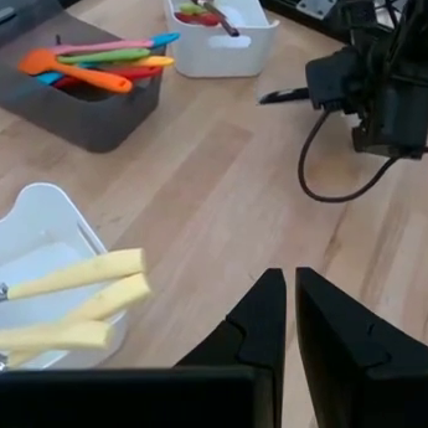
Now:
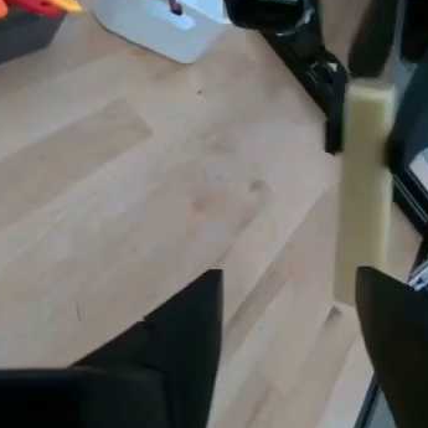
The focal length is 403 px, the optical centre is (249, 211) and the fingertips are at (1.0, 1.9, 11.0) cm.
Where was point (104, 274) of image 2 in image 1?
[259, 244]
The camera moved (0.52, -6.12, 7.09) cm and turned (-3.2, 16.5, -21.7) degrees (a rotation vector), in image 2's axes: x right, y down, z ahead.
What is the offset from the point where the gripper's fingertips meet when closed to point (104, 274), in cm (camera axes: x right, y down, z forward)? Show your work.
Same point in image 1: (259, 244)
Lens distortion: small
Without the rotation = (259, 244) rotated by (3.2, -16.5, 21.7) degrees = (134, 202)
Disparity in y = 202 - 274 = -72 px
Pixels from centre = 202 - 211 = -9 px
Depth = (focal length · move down - pixels from centre · move ahead) / disparity = (403 · (-6.12) - (-9) · 7.09) / (-72) = (-2466.36 - (-63.81)) / (-72) = -2402.55 / (-72) = 33.4 cm
Right of the camera = (x - centre x) · depth / focal length = (104 - 249) · 33.4 / 403 = -12.0 cm
Down from the camera = (y - centre y) · depth / focal length = (274 - 211) · 33.4 / 403 = 5.2 cm
From the fingertips = (right, down, depth) - fingertips = (-12.0, 5.2, 33.4) - (1.0, 1.9, 11.0) = (-13.0, 3.3, 22.4) cm
Between the fingers? no
